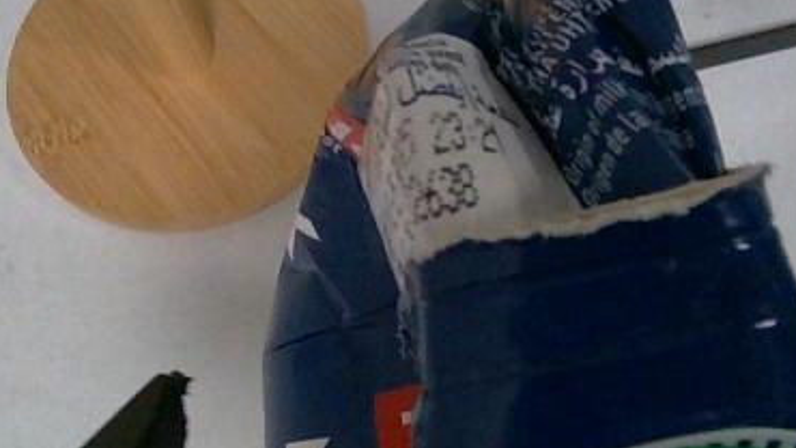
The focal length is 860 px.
- If the gripper's lateral error is its position minus the wooden mug tree at pixel (181, 67)'s, with leftward positive in the camera view, is that error negative or positive?
- Negative.
- Suppose you stand behind the camera facing the same way. Which shoulder, left or right, is the wooden mug tree at pixel (181, 67) farther from?
- Right.
